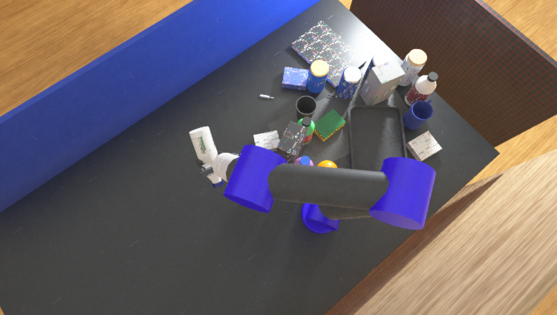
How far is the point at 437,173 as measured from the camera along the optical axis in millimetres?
1151

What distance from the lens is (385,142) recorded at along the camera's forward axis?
1180mm

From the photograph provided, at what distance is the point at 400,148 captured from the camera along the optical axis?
3.851ft

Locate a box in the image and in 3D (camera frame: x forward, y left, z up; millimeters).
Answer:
[267, 140], at (1145, 37, 58)

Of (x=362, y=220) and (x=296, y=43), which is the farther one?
(x=296, y=43)

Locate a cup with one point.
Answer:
(305, 107)

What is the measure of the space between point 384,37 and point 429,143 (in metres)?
0.653

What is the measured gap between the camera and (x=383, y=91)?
44.80 inches

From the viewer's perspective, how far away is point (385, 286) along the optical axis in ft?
3.472

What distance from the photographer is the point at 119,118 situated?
47.71 inches

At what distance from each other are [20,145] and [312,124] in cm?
89.7

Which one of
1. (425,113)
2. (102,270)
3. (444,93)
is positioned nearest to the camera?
(102,270)

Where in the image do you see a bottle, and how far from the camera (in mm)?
[205,150], 889 mm

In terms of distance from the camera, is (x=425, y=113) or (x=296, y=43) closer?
(x=425, y=113)

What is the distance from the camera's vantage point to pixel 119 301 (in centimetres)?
101.6

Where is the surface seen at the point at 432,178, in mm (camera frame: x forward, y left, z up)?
(597, -276, -38)

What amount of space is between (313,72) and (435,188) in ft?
1.872

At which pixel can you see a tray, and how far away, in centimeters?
(374, 136), 118.7 centimeters

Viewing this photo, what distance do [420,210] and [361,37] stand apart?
0.945m

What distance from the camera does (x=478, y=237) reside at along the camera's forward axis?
840 millimetres

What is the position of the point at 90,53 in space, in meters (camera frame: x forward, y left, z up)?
(2.011, 1.131, 0.628)
